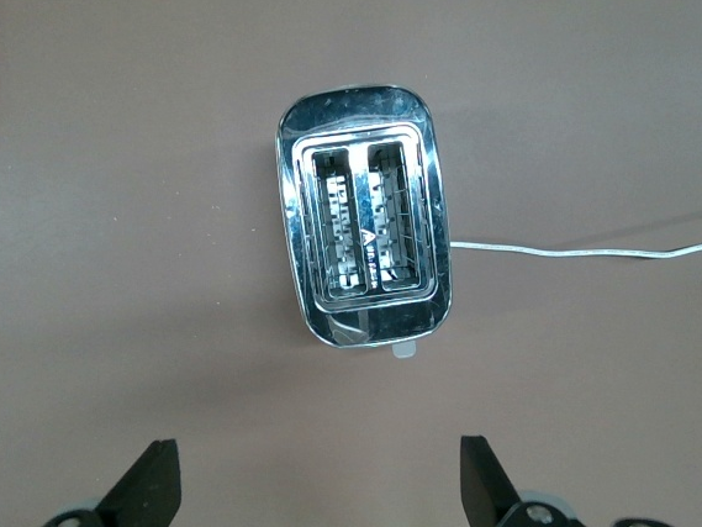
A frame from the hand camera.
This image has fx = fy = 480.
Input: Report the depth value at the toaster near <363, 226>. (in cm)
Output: The toaster near <363, 226> sits about 45.3 cm away.
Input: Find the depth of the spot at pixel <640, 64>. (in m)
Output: Its depth is about 0.613 m.
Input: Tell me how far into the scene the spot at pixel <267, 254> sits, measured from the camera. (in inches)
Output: It's 25.0 in away.
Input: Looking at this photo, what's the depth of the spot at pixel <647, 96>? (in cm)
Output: Estimated at 61.8 cm.
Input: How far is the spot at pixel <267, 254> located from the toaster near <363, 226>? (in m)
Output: My estimate is 0.220 m.
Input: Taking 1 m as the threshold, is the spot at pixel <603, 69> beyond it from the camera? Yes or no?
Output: no
